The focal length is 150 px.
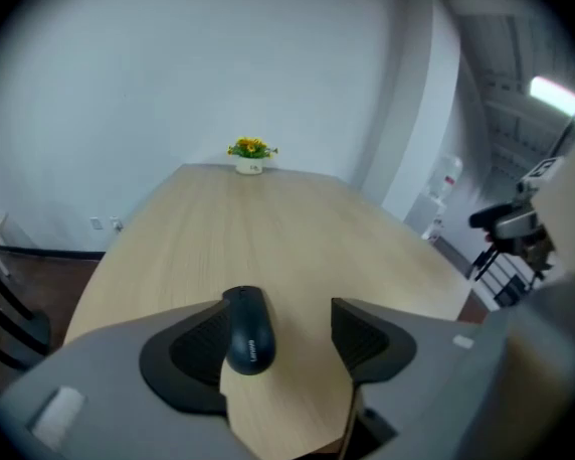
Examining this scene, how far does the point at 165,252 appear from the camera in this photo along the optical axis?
0.23m

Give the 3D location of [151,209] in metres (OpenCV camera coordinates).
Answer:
(-0.360, -0.054, 0.317)

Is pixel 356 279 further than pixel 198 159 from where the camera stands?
No

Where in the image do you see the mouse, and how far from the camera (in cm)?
[248,329], 14.3 cm

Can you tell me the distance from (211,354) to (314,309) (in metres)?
0.18

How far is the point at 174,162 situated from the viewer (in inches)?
25.13

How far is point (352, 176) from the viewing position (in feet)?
3.55

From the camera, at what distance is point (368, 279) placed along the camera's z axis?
286 mm

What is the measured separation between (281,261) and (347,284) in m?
0.13

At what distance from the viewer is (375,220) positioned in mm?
538

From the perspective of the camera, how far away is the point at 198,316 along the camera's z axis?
0.06 metres

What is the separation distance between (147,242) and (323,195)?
605 mm

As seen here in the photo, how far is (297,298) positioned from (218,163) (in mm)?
787

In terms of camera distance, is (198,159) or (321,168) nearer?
(198,159)

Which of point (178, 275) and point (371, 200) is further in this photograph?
point (371, 200)

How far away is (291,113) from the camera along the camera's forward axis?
70.0 centimetres

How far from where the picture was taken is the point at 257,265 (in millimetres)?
262

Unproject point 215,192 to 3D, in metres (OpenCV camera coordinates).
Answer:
(-0.235, -0.123, 0.460)
